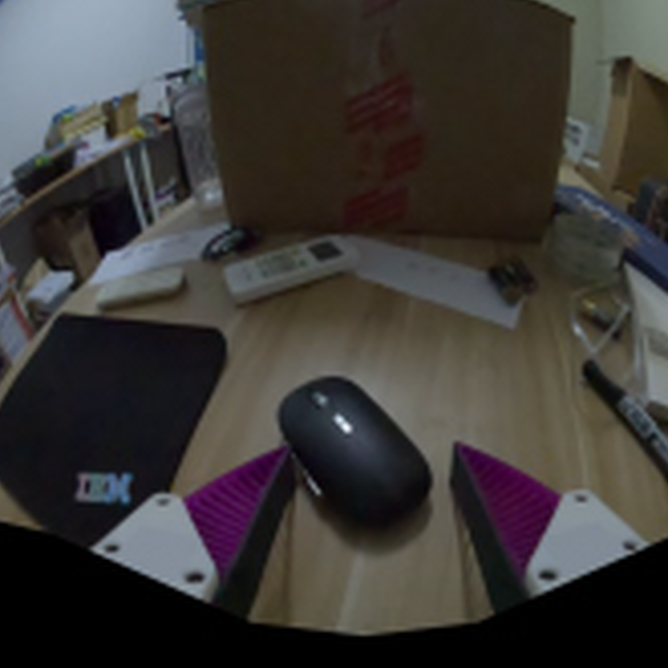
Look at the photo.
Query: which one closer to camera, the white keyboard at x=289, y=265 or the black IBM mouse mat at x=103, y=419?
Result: black IBM mouse mat
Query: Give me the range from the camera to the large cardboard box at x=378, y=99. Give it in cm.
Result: 29.8
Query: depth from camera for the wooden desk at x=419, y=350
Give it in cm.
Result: 26.6
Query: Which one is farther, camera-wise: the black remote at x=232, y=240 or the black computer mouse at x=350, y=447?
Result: black remote
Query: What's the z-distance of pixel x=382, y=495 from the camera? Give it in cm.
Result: 15.8
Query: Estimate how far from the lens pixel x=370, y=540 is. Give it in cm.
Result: 16.4
